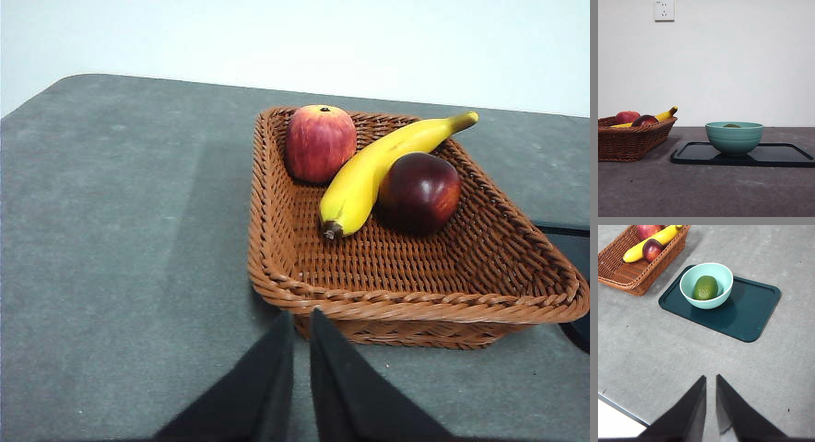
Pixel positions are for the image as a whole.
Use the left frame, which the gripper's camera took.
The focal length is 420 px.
[INFO] the red apple near <320, 142> to the wicker basket near <415, 295> dist: 201 mm
[INFO] straight-line distance the banana near <378, 170> to the dark red-purple fruit near <421, 190>: 53 mm
[INFO] the red apple near <320, 142> real width: 68 mm
